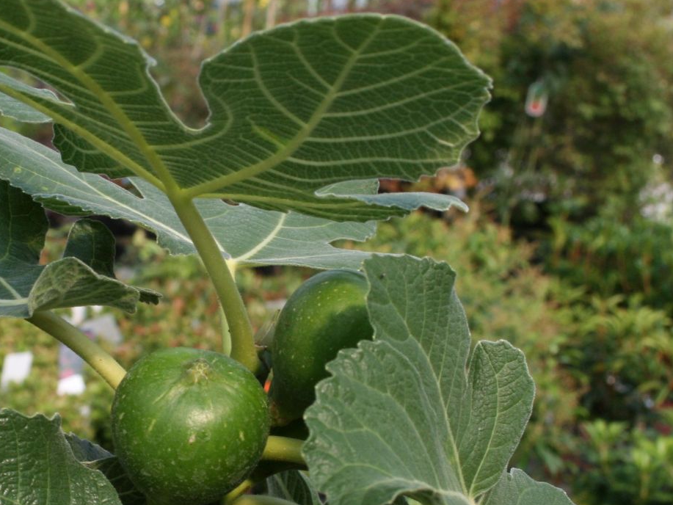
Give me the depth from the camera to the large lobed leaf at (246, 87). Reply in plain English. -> Somewhere near 44.8 cm.
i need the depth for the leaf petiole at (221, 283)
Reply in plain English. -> The camera is 47.2 cm from the leaf petiole at (221, 283).
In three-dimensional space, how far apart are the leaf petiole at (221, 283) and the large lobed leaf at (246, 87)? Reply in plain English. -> roughly 5.9 cm
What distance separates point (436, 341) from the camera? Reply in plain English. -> It's roughly 45.8 cm from the lens.
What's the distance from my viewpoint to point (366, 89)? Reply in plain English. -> I'd estimate 44.3 cm.
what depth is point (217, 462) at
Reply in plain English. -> Looks like 45.9 cm.
